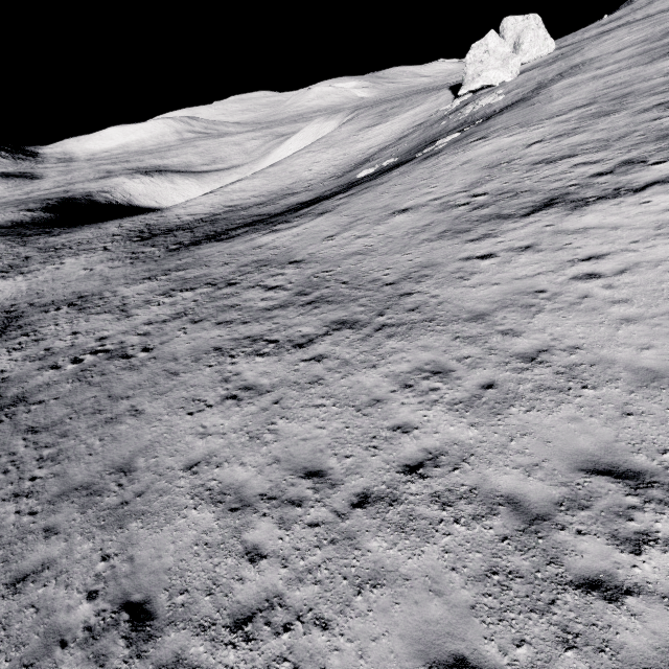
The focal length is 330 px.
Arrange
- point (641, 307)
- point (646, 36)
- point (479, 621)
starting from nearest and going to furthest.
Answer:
point (479, 621) < point (641, 307) < point (646, 36)

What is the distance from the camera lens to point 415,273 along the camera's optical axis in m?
13.3

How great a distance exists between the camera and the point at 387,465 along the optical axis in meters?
7.35

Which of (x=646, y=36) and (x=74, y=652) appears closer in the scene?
(x=74, y=652)

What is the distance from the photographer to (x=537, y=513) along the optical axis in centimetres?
582

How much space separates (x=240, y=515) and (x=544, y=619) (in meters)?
5.71

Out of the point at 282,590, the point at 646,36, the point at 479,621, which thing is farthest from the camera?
the point at 646,36

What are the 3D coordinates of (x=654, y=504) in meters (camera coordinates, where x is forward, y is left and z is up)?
(5.41, -5.18, -2.75)

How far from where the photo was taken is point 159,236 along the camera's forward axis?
41562mm

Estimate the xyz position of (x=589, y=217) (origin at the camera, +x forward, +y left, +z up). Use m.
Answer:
(12.05, -9.17, 4.20)

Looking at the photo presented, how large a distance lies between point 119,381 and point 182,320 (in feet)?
14.2

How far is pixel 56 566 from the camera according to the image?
7.60 metres

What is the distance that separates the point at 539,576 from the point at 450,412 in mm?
3385

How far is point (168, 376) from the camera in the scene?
12875 millimetres

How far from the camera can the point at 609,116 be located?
17.9 meters

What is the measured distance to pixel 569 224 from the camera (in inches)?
480

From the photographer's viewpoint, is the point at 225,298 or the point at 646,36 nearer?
the point at 225,298

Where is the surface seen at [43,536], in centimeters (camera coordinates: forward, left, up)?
(834, 725, -504)

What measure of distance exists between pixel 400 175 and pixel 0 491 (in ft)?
88.3

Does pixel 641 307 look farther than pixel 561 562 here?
Yes

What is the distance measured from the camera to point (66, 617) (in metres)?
6.65

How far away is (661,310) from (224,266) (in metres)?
21.6

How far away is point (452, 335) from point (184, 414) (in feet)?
28.7
